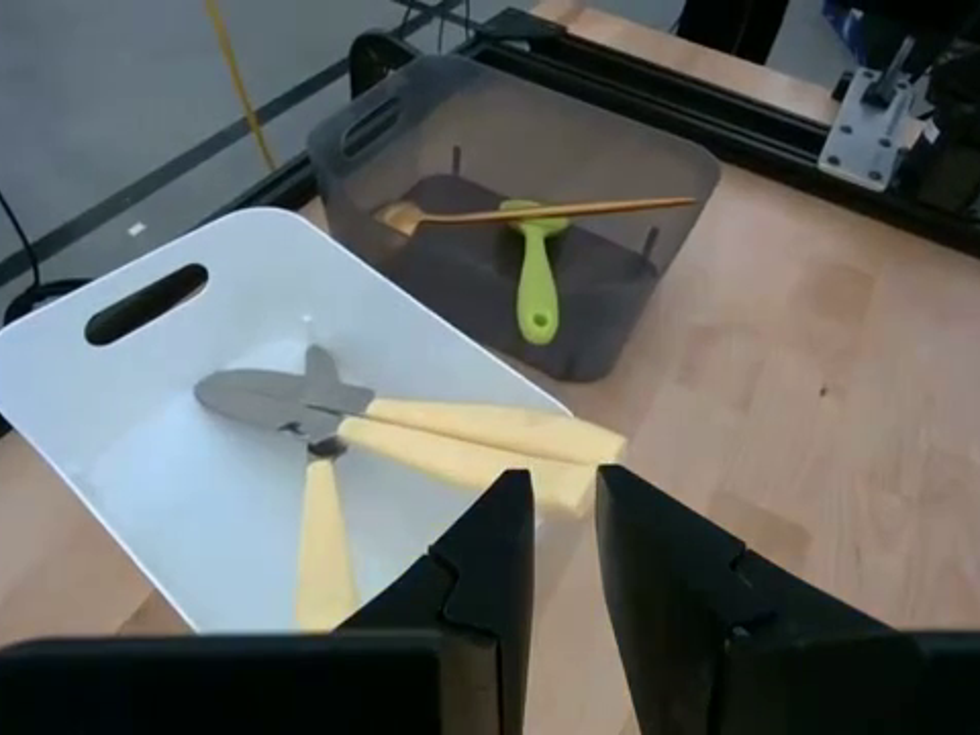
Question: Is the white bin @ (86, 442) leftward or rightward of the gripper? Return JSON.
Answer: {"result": "left"}

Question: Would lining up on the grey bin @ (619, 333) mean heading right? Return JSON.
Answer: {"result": true}

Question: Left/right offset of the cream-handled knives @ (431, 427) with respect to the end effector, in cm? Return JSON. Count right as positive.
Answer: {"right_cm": -3.6}

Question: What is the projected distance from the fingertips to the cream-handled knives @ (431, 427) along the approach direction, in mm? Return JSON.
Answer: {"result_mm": 133}

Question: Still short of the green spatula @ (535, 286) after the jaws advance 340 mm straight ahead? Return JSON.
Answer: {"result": false}

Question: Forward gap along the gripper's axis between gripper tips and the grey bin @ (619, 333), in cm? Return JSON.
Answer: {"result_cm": 23.3}

